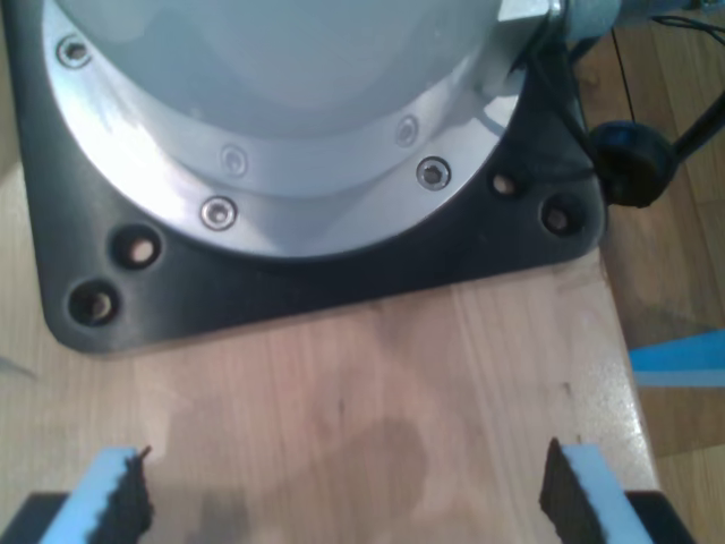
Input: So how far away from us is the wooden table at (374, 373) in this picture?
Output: It's about 18.3 cm away.
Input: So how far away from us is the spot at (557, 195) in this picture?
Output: It's about 19.0 cm away.
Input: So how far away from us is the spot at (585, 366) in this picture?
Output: It's about 18.7 cm away.
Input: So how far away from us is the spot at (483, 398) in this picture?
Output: It's about 18.4 cm away.
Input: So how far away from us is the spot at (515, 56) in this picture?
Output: It's about 16.3 cm away.
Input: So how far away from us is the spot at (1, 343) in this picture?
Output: It's about 17.7 cm away.
